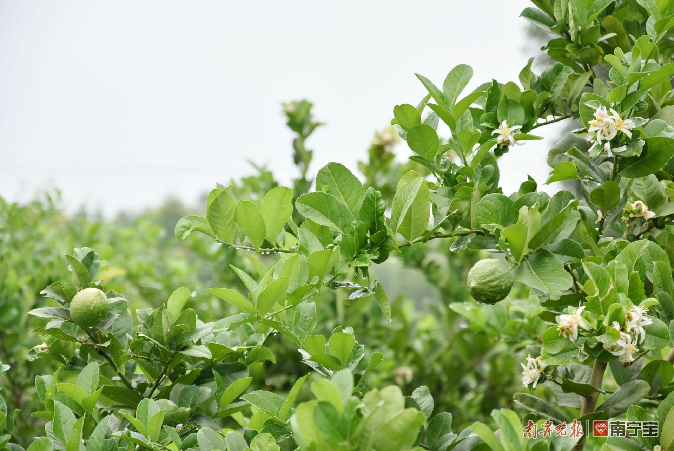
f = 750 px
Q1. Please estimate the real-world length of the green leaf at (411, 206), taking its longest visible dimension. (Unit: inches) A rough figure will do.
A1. 3 in

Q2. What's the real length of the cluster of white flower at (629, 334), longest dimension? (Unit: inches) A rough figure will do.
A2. 2 in

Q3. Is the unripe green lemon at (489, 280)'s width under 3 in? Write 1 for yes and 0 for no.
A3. 1

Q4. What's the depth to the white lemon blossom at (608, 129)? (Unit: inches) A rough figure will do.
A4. 33 in

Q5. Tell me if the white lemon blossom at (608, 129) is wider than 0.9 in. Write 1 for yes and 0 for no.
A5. 1

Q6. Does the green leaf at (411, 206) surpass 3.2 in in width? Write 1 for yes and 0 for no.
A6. 0

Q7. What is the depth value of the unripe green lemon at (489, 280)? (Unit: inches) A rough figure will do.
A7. 31 in

